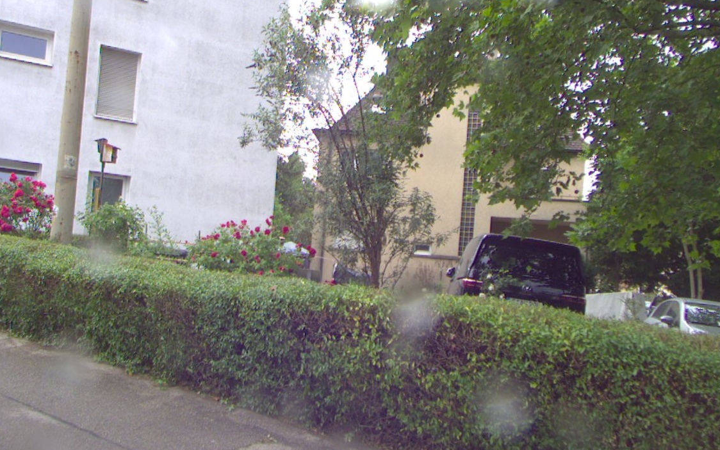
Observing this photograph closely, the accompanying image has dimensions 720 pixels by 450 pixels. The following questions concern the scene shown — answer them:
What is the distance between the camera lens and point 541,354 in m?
3.82

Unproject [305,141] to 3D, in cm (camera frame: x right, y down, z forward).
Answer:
(-63, -90, 717)

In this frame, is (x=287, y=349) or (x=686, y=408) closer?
(x=686, y=408)

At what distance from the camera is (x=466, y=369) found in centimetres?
416

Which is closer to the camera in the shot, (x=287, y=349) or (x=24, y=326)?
(x=287, y=349)

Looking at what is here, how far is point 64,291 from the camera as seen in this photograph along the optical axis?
20.2ft

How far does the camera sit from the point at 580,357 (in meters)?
3.73

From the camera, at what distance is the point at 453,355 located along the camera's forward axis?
433 cm

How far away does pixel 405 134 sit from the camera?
8300 millimetres

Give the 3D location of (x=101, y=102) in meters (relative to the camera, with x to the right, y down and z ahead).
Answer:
(-5.80, -2.65, 13.77)

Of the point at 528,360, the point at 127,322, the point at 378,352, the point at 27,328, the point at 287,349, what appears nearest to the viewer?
the point at 528,360

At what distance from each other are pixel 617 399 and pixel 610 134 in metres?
4.70

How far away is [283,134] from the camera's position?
7191mm

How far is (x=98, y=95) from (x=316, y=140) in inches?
350

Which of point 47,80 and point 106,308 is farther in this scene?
point 47,80

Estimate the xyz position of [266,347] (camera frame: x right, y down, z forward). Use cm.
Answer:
(-74, 93, 492)

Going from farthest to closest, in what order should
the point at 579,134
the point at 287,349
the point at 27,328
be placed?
the point at 579,134 → the point at 27,328 → the point at 287,349

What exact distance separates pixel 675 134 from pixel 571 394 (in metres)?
4.44

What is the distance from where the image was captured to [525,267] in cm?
995

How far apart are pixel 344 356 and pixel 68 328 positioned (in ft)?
11.5

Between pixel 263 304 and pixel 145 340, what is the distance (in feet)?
6.90

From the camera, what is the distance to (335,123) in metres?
7.19

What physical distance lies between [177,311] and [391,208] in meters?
2.67
